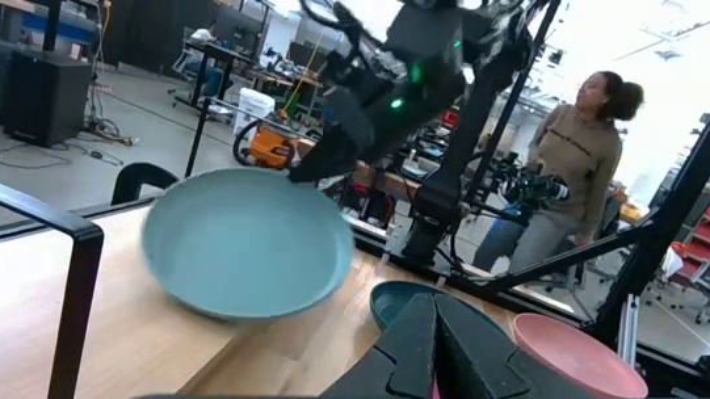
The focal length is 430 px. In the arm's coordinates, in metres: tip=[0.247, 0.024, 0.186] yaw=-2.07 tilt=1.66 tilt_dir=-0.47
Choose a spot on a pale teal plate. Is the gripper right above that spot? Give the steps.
Pale teal plate: pixel (248, 235)
Spot straight below the gripper: below the picture
Offset right in the picture: about -0.135 m
Offset up in the picture: about 0.327 m
Picture right, in the arm's axes = (cos(yaw), sin(yaw)) = (cos(-2.07), sin(-2.07)) = (-0.479, -0.878)
Picture up, in the arm's axes = (-sin(yaw), cos(yaw)) = (0.878, -0.479)
Move = offset right * picture right + offset up * picture up = -0.135 * (-0.479, -0.878) + 0.327 * (0.878, -0.479) = (0.352, -0.038) m
Goal = tip + move = (0.247, 0.024) + (0.352, -0.038) = (0.599, -0.014) m
Distance to move = sqrt(0.352^2 + (-0.038)^2) = 0.354 m
Lined up (within 0.02 m)? 0.354 >= 0.02, so no
